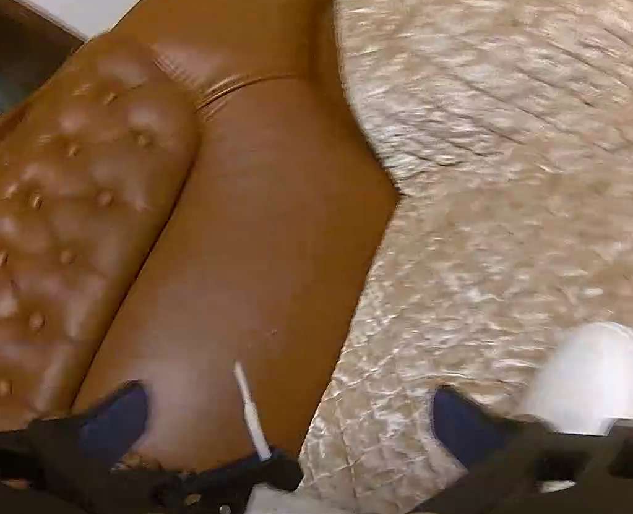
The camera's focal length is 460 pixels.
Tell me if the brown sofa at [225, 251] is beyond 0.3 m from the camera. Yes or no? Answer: Yes
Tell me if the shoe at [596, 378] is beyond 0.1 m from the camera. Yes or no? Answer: Yes
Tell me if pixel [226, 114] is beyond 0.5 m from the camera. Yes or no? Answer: Yes
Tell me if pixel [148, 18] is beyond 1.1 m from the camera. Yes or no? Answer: No
